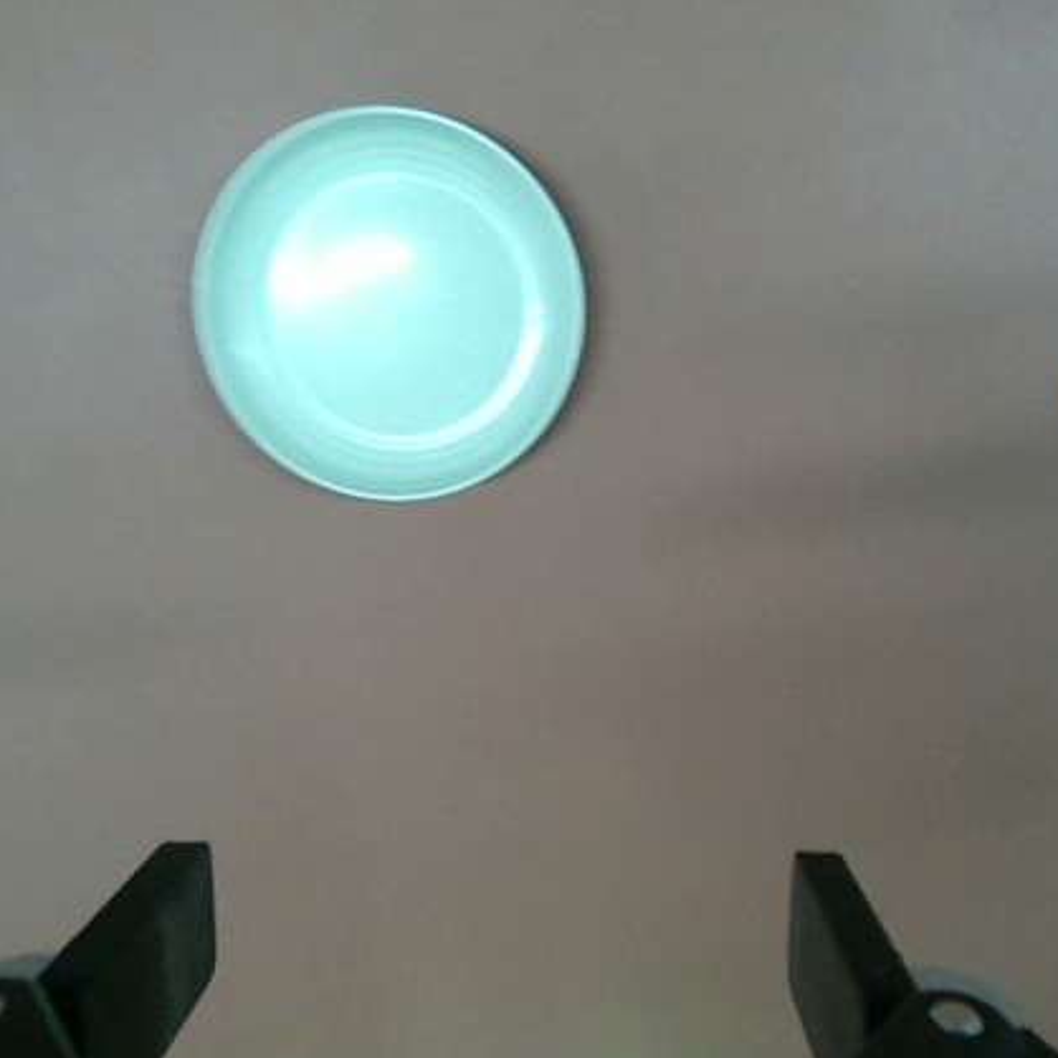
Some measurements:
### Ignore everything else; how wide is the green plate, in centimetres? Tell me briefly.
Best guess: 20.0 centimetres.

### How far is the green plate from where the picture was taken, in centimetres? Answer in a sentence.
Its depth is about 52.3 centimetres.

